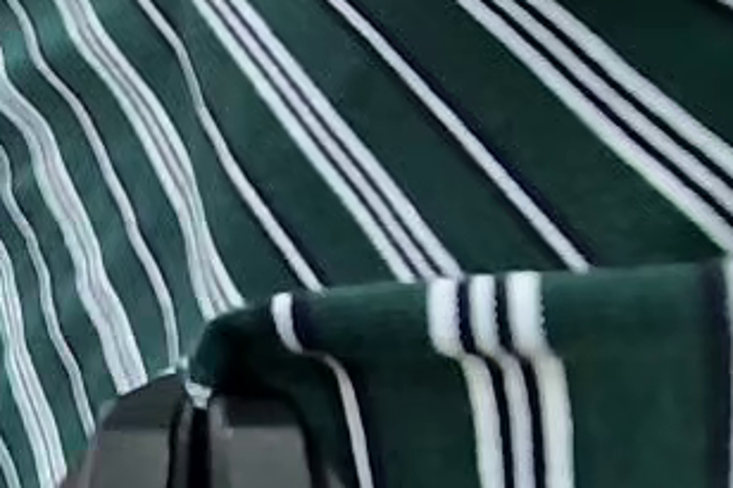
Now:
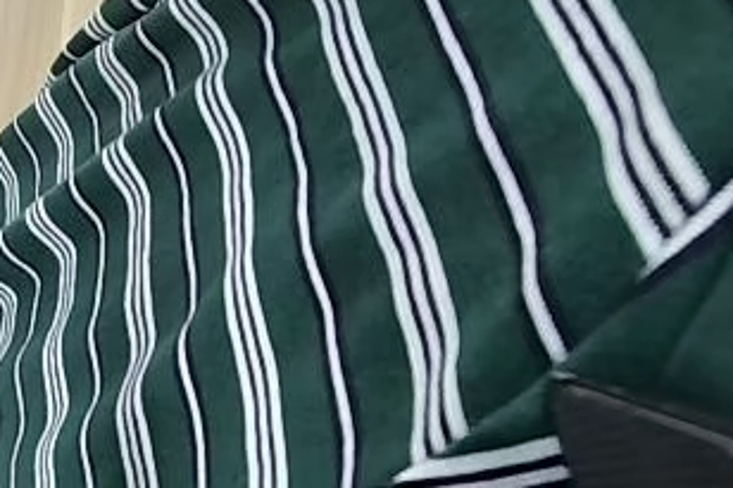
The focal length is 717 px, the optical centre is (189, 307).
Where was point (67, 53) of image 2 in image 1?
out of view
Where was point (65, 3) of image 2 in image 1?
out of view
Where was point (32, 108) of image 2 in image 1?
out of view
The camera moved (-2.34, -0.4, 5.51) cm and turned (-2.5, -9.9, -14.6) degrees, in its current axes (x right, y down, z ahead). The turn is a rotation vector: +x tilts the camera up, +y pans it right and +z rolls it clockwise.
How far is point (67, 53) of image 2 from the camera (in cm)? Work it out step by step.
Match in image 1: out of view, so can't triangulate
Depth by eye ≈ 27.6 cm
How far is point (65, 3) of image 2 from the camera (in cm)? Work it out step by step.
Match in image 1: out of view, so can't triangulate
Depth by eye ≈ 32.0 cm
